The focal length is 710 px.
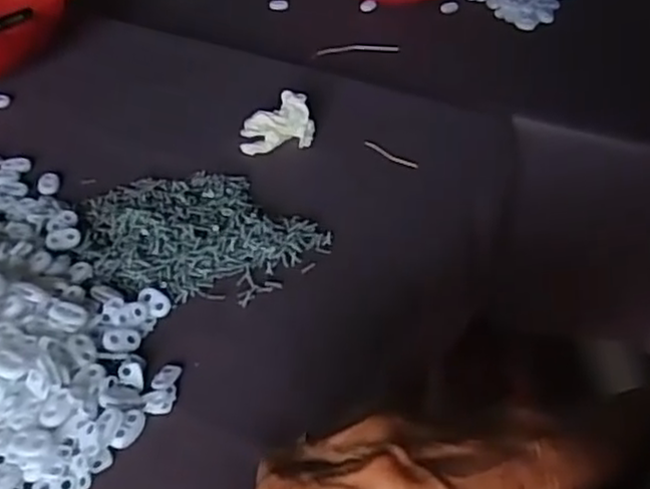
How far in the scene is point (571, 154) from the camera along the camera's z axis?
0.662 metres

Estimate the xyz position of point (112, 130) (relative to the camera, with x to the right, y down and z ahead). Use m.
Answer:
(-0.181, -0.100, 0.623)

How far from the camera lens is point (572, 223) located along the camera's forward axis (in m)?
0.720

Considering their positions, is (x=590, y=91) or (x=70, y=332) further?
(x=590, y=91)

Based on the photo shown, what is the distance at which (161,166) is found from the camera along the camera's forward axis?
1.948 ft

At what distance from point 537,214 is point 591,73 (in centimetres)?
24.2

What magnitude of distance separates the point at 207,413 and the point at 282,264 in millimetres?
121

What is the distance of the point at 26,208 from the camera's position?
561 millimetres

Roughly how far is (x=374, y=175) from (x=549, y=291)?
0.960 ft

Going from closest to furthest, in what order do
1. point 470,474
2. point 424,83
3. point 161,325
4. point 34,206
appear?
point 470,474
point 161,325
point 34,206
point 424,83

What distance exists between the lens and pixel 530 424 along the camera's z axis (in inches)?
12.68

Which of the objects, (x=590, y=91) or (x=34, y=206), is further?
(x=590, y=91)

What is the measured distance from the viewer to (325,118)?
2.067ft

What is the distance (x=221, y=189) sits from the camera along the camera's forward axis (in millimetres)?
572

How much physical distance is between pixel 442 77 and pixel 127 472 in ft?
1.896

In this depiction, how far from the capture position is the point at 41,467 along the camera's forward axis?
40.0 centimetres

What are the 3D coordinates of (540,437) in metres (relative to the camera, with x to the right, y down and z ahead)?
(0.094, 0.083, 0.316)

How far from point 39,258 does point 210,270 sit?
11.1 cm

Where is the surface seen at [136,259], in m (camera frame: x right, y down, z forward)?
(-0.128, 0.008, 0.507)

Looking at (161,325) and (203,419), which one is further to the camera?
(161,325)

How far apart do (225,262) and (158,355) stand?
0.271 feet

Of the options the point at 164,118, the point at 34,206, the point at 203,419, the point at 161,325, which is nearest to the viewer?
the point at 203,419

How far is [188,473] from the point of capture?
16.01 inches
